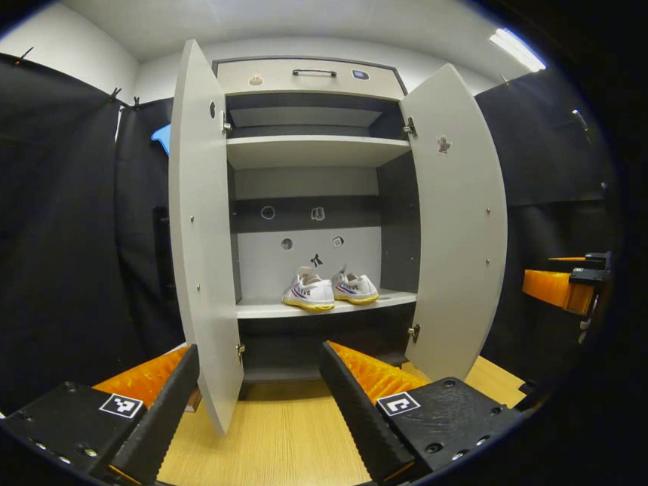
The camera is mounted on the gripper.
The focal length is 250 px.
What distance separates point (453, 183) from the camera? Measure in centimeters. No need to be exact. 46 cm
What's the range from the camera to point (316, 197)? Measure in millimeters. 801 mm
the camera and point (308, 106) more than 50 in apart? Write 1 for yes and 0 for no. 0
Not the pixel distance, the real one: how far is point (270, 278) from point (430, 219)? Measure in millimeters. 540 mm
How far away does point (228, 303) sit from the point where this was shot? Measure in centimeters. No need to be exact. 45 cm
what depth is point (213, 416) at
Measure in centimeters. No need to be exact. 27 cm
